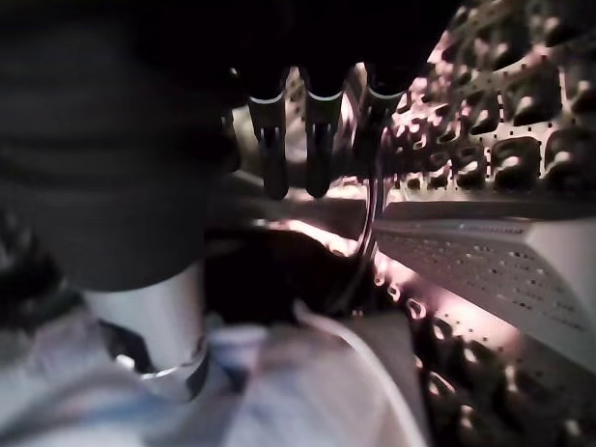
(1) Estimate how far from the lens the spot at pixel <139, 207> is.
Solution: 2.3 inches
(2) Estimate how far from the lens the spot at pixel <73, 145> is.
Solution: 1.9 inches
(3) Estimate how far from the lens the spot at pixel <76, 95> is.
Solution: 1.8 inches
